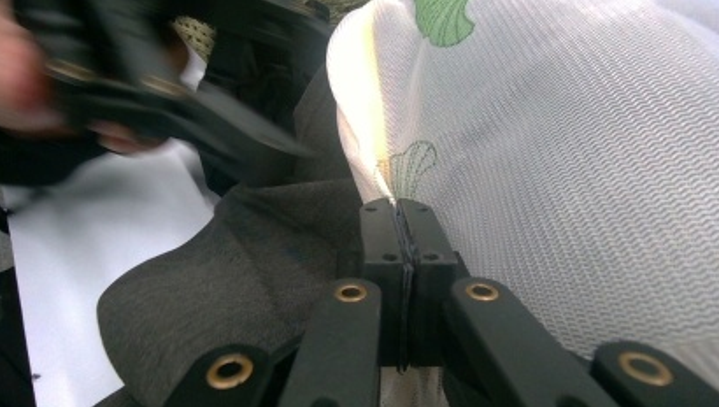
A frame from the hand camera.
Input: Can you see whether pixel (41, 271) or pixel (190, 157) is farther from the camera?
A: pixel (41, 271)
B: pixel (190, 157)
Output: B
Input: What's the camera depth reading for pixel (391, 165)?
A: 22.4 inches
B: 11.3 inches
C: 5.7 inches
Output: C
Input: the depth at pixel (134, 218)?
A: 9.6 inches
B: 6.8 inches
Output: A
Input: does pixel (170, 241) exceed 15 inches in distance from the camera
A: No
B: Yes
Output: A
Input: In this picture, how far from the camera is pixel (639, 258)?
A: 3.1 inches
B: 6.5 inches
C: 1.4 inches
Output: A
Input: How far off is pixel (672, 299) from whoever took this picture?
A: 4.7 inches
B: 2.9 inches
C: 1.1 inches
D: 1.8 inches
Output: B
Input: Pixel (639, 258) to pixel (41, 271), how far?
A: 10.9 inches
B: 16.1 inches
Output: A
